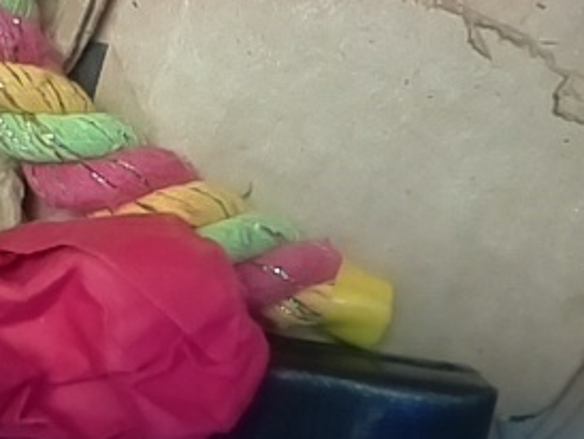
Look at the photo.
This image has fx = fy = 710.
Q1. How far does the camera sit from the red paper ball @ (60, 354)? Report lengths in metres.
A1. Looks like 0.087 metres.

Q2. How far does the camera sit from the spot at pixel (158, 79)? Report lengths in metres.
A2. Looks like 0.123 metres.

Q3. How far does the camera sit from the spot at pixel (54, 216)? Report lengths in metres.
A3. Looks like 0.123 metres.

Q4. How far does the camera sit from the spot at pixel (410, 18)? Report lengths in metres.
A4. Looks like 0.121 metres.

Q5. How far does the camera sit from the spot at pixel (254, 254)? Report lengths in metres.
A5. Looks like 0.112 metres.

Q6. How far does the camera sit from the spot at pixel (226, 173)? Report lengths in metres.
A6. Looks like 0.124 metres.

